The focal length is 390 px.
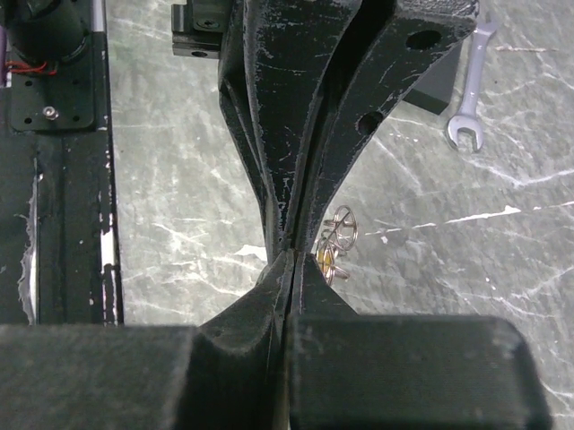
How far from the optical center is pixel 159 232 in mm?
372

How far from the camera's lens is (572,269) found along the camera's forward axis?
422 mm

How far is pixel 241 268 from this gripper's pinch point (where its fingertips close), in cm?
23.0

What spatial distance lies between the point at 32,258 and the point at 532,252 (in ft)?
1.643

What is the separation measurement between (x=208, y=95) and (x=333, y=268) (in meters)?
0.225

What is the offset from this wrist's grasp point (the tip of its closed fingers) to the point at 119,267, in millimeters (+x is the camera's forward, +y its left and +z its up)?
(208, 154, -29)

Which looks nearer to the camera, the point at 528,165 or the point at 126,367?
the point at 126,367

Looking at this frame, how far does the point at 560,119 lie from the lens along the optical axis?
1.585 ft

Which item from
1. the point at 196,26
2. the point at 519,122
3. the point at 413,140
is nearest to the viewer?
the point at 196,26

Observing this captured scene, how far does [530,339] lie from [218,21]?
0.429 meters

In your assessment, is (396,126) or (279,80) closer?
(279,80)

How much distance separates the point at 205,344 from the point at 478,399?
2.5 centimetres

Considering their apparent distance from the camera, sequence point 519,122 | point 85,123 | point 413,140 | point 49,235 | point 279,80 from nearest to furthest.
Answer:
point 279,80, point 49,235, point 85,123, point 413,140, point 519,122

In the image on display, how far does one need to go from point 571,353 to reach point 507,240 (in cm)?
13.5

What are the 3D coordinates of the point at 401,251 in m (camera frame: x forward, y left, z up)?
(0.399, -0.119, -0.038)

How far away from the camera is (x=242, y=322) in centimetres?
8.2

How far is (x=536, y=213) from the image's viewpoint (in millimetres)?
436

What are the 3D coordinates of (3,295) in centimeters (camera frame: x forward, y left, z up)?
(33.4, 23.3, -6.6)

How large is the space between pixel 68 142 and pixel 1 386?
404 mm

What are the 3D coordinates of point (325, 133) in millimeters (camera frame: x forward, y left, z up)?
(116, -12, 24)

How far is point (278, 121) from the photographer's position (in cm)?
10.9

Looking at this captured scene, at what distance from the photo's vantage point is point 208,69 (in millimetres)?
429

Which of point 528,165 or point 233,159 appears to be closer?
point 233,159

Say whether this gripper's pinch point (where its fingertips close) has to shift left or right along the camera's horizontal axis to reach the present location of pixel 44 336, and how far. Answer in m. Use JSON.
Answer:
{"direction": "left", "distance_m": 0.025}

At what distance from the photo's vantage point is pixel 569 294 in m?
0.412

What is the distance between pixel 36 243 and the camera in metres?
0.351

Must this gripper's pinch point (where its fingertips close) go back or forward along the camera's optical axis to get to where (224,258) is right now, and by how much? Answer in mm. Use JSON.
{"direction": "forward", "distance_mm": 223}
